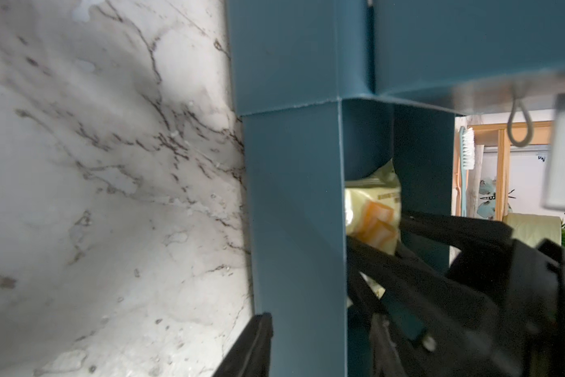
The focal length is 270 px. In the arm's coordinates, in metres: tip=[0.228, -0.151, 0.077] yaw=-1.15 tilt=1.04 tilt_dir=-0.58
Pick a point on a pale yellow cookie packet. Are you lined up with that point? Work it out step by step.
Pale yellow cookie packet: pixel (374, 216)
Where the gripper would land if lowered straight down: (213, 287)
Error right in the picture: about 0.068 m
Error up in the picture: about 0.029 m
Picture right, in the arm's axes = (cos(yaw), sin(yaw)) = (cos(-1.15), sin(-1.15)) = (0.408, -0.913)
Picture up, in the arm's axes = (-sin(yaw), cos(yaw)) = (0.913, 0.408)
Move = error right * picture right + error up * picture up = 0.068 * (0.408, -0.913) + 0.029 * (0.913, 0.408) = (0.054, -0.050) m
Goal = tip + move = (0.228, -0.151) + (0.054, -0.050) = (0.282, -0.201) m
Distance to move = sqrt(0.054^2 + (-0.050)^2) = 0.074 m
Lined up (within 0.02 m)? 0.074 >= 0.02, so no
